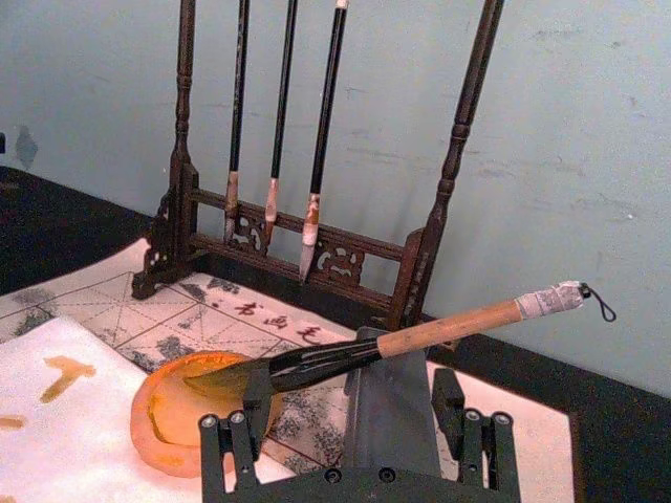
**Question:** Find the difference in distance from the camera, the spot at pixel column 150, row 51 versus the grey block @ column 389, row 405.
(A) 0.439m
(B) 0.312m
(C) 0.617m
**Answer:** B

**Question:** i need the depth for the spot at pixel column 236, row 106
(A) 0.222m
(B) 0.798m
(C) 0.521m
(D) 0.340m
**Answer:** D

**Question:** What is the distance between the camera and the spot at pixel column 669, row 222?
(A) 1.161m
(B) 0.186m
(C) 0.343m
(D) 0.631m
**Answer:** C

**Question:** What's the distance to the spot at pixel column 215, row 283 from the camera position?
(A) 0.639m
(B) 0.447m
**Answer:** B

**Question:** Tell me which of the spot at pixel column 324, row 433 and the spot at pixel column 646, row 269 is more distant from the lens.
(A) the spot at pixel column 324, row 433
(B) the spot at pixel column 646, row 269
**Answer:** B

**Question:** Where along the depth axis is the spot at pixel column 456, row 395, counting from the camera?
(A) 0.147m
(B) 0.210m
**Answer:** A

